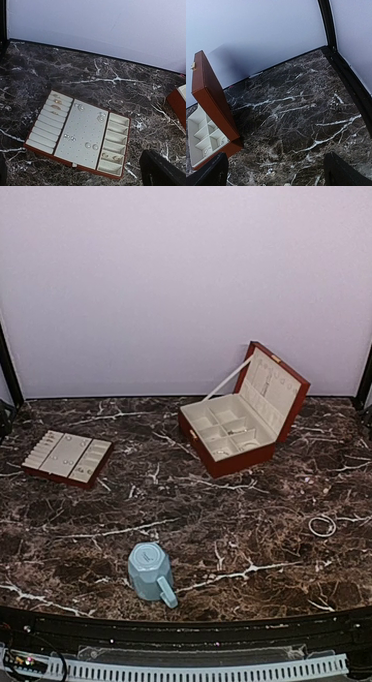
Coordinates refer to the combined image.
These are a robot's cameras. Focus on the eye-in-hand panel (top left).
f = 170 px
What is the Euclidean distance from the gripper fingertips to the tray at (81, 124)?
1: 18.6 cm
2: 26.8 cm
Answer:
2
